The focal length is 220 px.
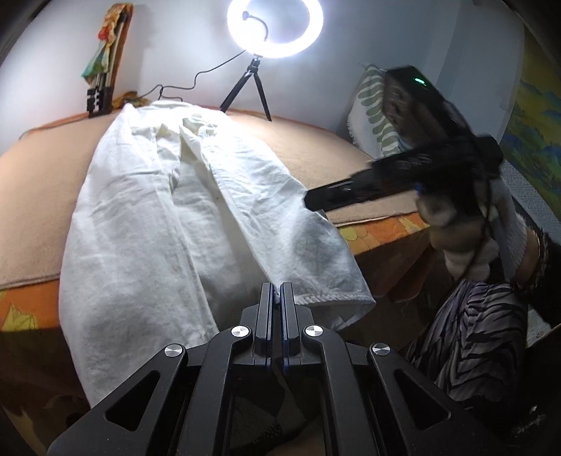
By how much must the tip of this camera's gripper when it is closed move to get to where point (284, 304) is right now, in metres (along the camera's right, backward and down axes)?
(0.004, 0.026, 0.002)

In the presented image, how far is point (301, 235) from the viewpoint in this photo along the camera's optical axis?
188 millimetres

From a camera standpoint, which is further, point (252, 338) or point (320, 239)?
point (320, 239)

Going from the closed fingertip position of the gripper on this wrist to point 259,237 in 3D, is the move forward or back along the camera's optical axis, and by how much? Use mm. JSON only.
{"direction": "forward", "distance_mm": 45}

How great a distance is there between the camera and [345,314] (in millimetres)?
158

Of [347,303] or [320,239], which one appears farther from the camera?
[320,239]

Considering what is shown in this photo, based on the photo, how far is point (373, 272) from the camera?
34.1 cm

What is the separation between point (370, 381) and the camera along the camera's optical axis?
2.29 inches

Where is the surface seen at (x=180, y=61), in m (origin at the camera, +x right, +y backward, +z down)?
(-0.283, -0.432, -0.497)

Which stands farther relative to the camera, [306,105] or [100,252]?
[306,105]

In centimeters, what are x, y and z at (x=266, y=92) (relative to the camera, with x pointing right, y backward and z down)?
(-3.7, -64.9, -49.5)

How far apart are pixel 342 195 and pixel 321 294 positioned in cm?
8.0

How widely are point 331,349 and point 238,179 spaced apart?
20.1 cm

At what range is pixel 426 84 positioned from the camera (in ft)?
0.373

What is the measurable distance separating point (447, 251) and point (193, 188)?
257 millimetres

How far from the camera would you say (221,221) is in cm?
17.9

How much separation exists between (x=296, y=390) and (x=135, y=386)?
424 millimetres

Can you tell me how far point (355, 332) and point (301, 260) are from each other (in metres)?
0.541

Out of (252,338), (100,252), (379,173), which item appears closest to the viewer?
(252,338)

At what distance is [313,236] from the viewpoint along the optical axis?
187 mm

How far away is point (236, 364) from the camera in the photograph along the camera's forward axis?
0.222 feet

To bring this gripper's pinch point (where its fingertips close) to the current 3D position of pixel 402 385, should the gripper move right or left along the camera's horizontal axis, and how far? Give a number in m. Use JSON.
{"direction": "right", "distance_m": 0.044}

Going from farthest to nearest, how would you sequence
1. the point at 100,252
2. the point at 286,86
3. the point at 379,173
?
1. the point at 286,86
2. the point at 379,173
3. the point at 100,252

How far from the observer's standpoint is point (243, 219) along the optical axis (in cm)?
17.9

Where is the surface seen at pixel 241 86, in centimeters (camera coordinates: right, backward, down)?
(-9.7, -48.7, -40.0)

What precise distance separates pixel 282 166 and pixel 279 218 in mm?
95

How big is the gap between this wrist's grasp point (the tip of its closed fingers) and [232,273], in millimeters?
35
